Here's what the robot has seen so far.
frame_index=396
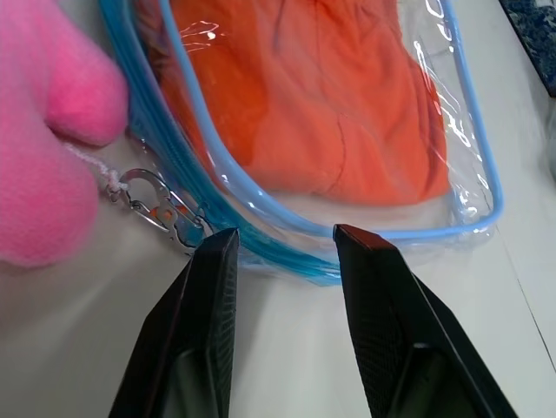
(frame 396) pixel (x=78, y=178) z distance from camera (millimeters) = 83
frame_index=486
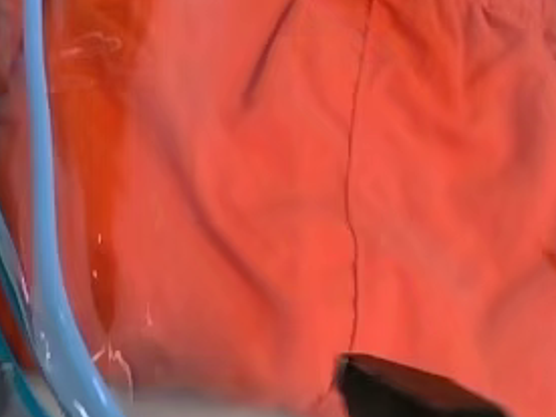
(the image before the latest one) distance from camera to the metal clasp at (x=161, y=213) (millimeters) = 115
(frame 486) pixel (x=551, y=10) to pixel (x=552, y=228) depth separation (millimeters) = 34
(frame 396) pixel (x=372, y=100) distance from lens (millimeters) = 181
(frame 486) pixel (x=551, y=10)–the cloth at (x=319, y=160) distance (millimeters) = 100
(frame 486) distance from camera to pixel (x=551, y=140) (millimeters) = 203
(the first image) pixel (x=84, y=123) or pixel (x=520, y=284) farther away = pixel (x=520, y=284)
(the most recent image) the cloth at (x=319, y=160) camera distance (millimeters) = 158
